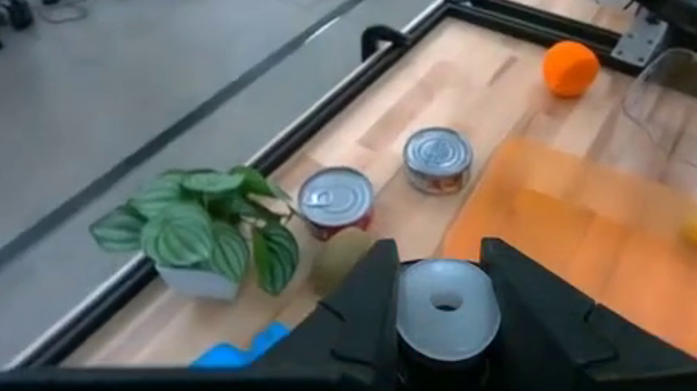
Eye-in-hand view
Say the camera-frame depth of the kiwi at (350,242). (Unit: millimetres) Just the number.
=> 524
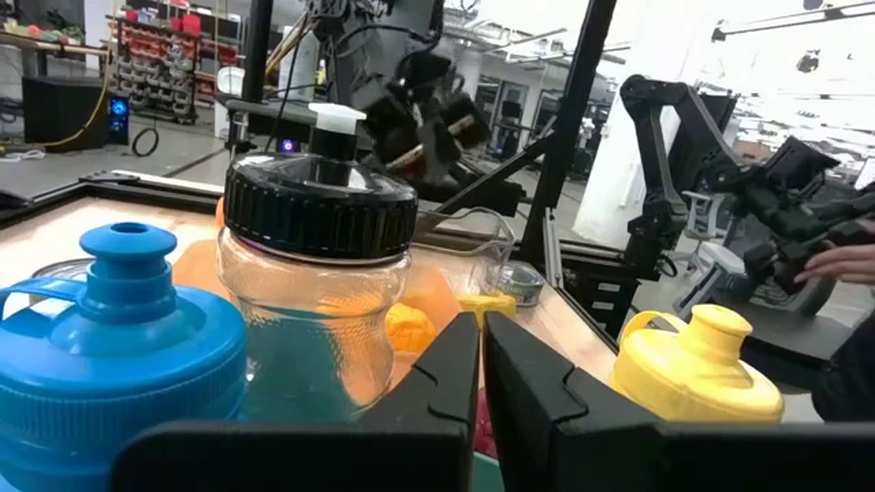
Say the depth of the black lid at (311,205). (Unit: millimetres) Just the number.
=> 133
